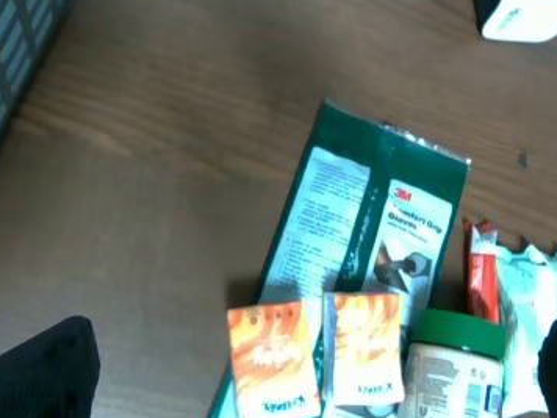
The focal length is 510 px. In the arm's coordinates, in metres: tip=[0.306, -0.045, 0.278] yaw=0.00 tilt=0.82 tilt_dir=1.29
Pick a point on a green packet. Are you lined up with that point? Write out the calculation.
Green packet: pixel (365, 226)
Spot straight below the gripper: (196, 338)
Error right in the picture ≈ 0.124 m
Error up in the picture ≈ 0.086 m
Picture right, in the arm's axes = (cos(yaw), sin(yaw)) = (cos(0.00), sin(0.00)) = (1.000, 0.000)
Picture up, in the arm's axes = (-sin(yaw), cos(yaw)) = (0.000, 1.000)
Move = error right × picture right + error up × picture up = 0.124 × (1.000, 0.000) + 0.086 × (0.000, 1.000) = (0.124, 0.086) m
Goal = tip + move = (0.306, -0.045) + (0.124, 0.086) = (0.430, 0.041) m
Distance to move = √(0.124² + 0.086²) = 0.151 m
Lined up (within 0.02 m)? 0.151 ≥ 0.02, so no
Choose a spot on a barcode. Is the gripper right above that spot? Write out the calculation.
Barcode: pixel (473, 406)
Spot straight below the gripper: (196, 338)
Error right in the picture ≈ 0.174 m
Error up in the picture ≈ -0.041 m
Picture right, in the arm's axes = (cos(yaw), sin(yaw)) = (cos(0.00), sin(0.00)) = (1.000, 0.000)
Picture up, in the arm's axes = (-sin(yaw), cos(yaw)) = (0.000, 1.000)
Move = error right × picture right + error up × picture up = 0.174 × (1.000, 0.000) + (-0.041) × (0.000, 1.000) = (0.174, -0.041) m
Goal = tip + move = (0.306, -0.045) + (0.174, -0.041) = (0.480, -0.086) m
Distance to move = √(0.174² + (-0.041)²) = 0.179 m
Lined up (within 0.02 m)? 0.179 ≥ 0.02, so no
